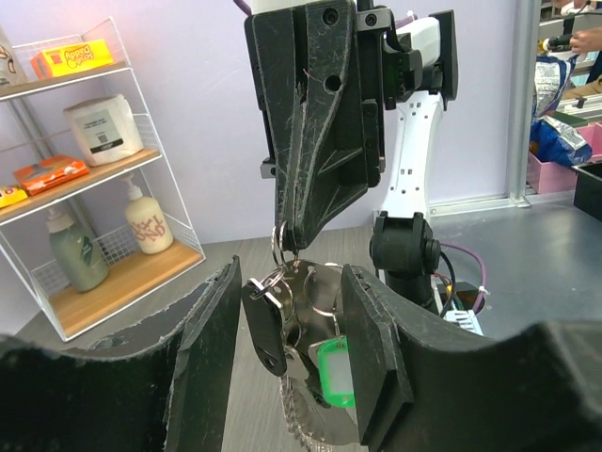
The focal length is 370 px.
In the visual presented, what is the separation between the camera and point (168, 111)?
2.532 feet

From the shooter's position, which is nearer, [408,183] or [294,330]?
[294,330]

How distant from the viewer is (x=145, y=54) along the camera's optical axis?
0.72m

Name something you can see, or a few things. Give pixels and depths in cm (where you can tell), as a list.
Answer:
- dark-headed key (263,327): 15.3 cm
- keyring (318,285)
- green tag (336,373): 15.3 cm

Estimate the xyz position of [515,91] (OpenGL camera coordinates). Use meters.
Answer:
(0.393, 0.250, -0.672)

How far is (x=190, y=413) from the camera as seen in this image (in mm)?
76

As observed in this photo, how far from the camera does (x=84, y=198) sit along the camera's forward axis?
849 mm

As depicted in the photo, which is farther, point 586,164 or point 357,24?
point 586,164

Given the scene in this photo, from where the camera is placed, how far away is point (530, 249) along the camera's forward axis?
0.62m

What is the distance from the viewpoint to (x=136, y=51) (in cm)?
72.0

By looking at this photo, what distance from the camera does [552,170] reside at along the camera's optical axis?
0.72 meters

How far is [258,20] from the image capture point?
0.602ft

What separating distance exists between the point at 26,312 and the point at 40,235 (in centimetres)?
15.9

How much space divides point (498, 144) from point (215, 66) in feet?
1.91

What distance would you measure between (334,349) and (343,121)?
11.7 centimetres

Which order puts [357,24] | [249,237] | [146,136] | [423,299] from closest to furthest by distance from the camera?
1. [357,24]
2. [423,299]
3. [146,136]
4. [249,237]

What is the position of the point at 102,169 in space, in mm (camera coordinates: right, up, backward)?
(-363, 106, -668)

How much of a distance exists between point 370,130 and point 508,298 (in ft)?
1.47
